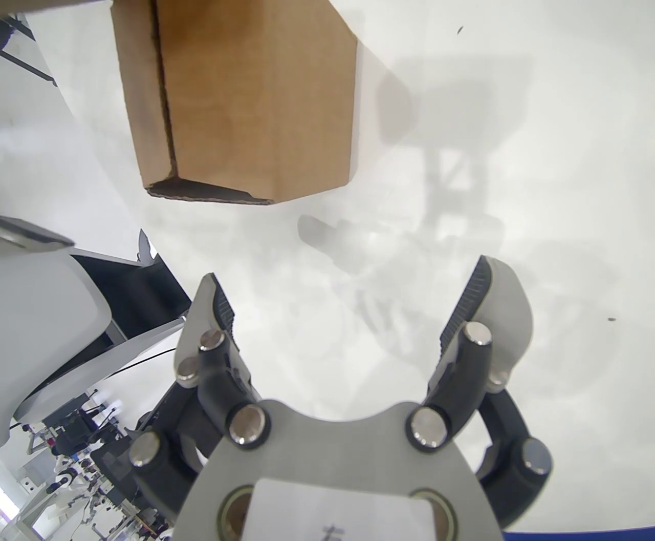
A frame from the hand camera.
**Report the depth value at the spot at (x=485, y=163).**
127 mm

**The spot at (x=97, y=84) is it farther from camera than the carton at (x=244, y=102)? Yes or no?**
Yes

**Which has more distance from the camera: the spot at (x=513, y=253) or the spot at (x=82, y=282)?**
The spot at (x=82, y=282)

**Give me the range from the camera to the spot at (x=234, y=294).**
248 mm

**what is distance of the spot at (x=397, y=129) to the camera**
138 mm

